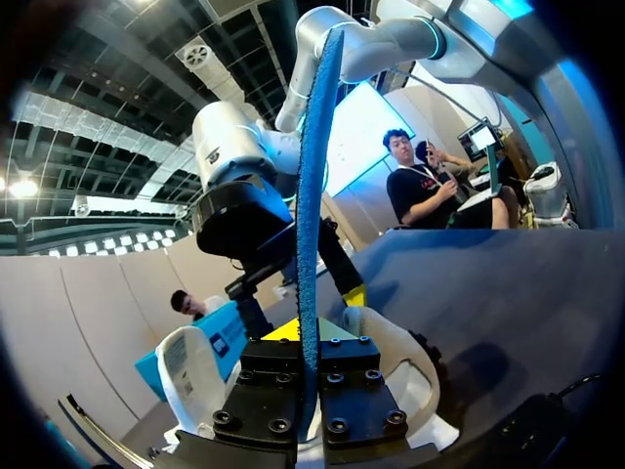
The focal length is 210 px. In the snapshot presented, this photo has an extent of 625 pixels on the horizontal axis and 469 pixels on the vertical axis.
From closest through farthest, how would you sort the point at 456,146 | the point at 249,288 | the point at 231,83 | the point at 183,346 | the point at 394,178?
the point at 183,346, the point at 249,288, the point at 394,178, the point at 456,146, the point at 231,83

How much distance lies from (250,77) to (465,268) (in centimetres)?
546.2

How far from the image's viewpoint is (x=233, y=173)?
0.690 ft

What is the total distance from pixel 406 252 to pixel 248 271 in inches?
17.54

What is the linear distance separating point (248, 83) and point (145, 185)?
378.3 centimetres

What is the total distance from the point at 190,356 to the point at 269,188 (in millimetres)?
171

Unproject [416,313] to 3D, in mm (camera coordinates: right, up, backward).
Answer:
(150, -105, -252)

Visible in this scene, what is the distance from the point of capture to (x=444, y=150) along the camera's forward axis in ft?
5.974

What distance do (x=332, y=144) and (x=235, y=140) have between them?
180.7 centimetres

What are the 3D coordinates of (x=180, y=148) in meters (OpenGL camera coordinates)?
(-3.323, 2.322, -4.113)

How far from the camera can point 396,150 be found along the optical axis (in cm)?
121.9

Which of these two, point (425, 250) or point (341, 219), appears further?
point (341, 219)

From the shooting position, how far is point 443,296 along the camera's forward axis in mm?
239

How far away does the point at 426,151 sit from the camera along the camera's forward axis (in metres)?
1.204

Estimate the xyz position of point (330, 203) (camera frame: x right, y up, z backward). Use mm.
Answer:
(218, 393, -2254)

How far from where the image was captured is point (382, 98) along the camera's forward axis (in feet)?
4.355

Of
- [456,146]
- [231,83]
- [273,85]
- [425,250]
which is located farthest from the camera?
[273,85]

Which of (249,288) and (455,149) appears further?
(455,149)

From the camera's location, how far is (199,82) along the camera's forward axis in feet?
10.130

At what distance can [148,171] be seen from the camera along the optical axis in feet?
12.914

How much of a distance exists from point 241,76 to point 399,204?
480.5cm

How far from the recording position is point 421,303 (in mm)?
265

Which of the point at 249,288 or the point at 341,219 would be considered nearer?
the point at 249,288
